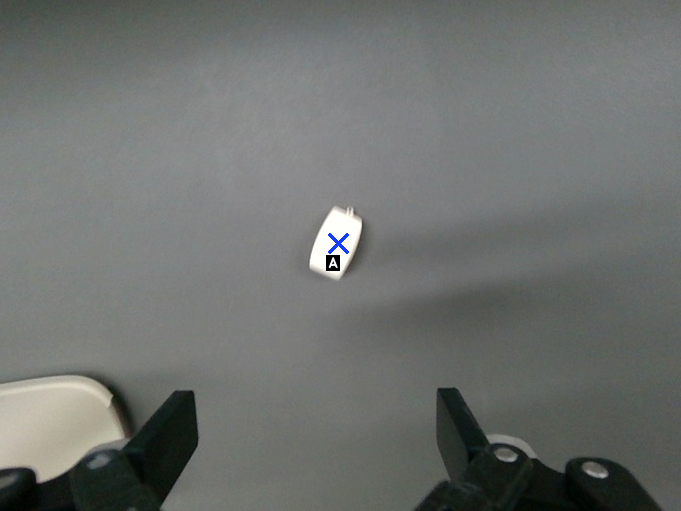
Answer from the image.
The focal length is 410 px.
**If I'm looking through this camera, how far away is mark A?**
about 0.400 m

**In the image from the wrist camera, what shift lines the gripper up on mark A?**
right: 0.005 m, then up: 0.058 m

